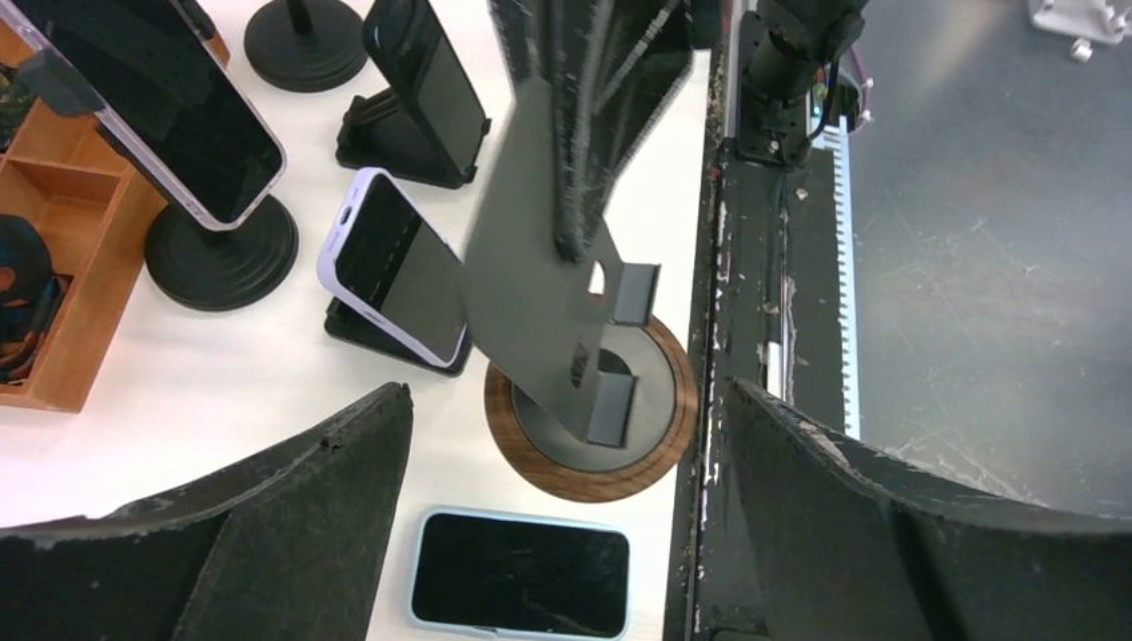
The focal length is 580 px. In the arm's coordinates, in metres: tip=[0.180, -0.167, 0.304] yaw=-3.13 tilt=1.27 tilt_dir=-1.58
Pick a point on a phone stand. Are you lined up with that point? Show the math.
Phone stand: at (541, 307)
Where the gripper would land if lowered straight down: (564, 407)
Offset right in the picture ≈ -0.008 m
Offset up in the picture ≈ 0.019 m
Picture right, in the arm's axes = (cos(yaw), sin(yaw)) = (cos(-3.13), sin(-3.13)) = (-1.000, -0.012)
Picture up, in the arm's axes = (-sin(yaw), cos(yaw)) = (0.012, -1.000)
Move = offset right × picture right + offset up × picture up = -0.008 × (-1.000, -0.012) + 0.019 × (0.012, -1.000) = (0.008, -0.019) m
Goal = tip + move = (0.180, -0.167) + (0.008, -0.019) = (0.188, -0.186) m
Distance to move = √(0.008² + (-0.019)²) = 0.021 m
Lined up (within 0.02 m)? 0.021 ≥ 0.02, so no
